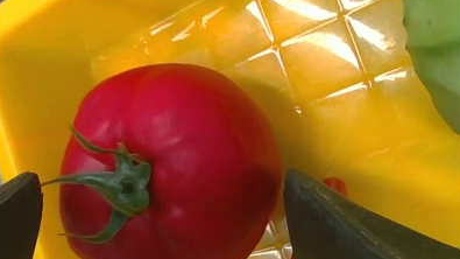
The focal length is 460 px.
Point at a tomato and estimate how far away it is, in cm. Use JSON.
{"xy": [170, 179], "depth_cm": 13.3}
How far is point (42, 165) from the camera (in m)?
0.18
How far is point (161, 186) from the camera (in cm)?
13.4
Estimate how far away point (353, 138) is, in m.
0.17
